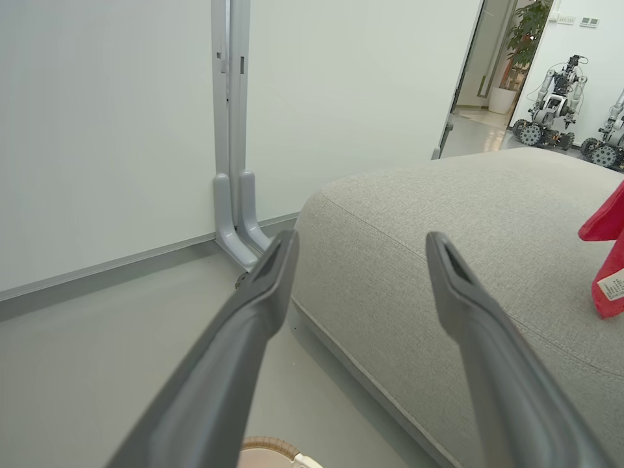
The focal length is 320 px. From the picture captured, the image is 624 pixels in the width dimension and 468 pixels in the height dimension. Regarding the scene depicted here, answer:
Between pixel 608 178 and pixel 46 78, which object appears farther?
pixel 608 178

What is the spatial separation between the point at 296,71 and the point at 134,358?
27.93 inches

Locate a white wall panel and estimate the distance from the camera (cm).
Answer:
(67, 130), 57.0 cm

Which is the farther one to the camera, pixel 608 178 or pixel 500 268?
pixel 608 178

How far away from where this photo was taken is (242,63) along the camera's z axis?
2.284 ft

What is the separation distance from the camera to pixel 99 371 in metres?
0.592

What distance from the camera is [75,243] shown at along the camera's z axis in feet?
2.179

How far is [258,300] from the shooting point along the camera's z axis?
8.0 centimetres

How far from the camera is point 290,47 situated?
0.745m

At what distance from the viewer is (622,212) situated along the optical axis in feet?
0.921

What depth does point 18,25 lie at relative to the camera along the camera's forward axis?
468mm

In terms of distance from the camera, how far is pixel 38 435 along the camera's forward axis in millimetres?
496

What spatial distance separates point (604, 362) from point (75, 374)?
76.5 centimetres

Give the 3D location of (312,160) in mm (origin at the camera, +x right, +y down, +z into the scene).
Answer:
(3, -221, 948)

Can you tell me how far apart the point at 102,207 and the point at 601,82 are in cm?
429.6

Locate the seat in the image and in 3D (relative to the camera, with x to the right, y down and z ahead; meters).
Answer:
[489,260], at (0.223, 0.033, 0.374)

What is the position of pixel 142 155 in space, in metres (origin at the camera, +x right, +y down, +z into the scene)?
(-0.333, -0.158, 0.663)

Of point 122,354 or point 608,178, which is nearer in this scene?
point 122,354

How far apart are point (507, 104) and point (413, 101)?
4.295 m
